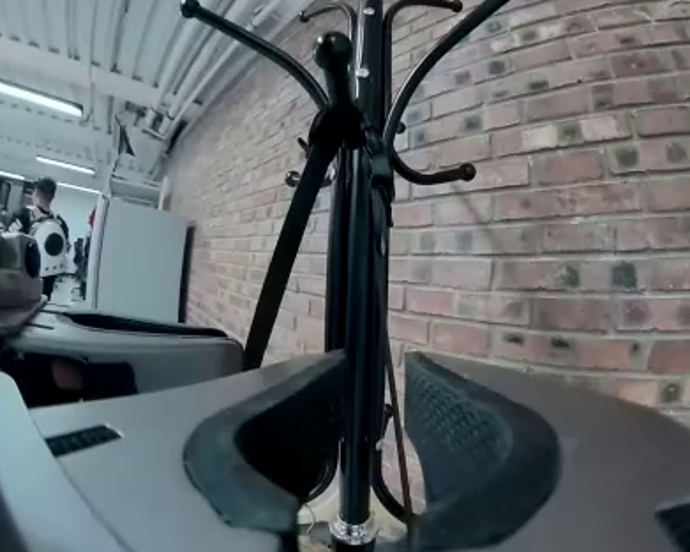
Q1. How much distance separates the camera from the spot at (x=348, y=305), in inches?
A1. In camera coordinates, the spot at (x=348, y=305) has a depth of 8.4 inches.

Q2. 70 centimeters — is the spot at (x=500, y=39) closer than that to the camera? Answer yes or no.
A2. Yes

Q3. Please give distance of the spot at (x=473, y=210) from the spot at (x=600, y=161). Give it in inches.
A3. The estimated distance from the spot at (x=600, y=161) to the spot at (x=473, y=210) is 9.1 inches.

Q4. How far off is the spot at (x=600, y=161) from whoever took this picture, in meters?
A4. From the viewpoint of this photo, the spot at (x=600, y=161) is 0.279 meters away.

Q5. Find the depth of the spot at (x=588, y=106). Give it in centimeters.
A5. The z-distance from the camera to the spot at (x=588, y=106) is 27.6 centimeters.

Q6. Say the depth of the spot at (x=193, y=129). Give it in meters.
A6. The range from the camera to the spot at (x=193, y=129) is 2.195 meters.

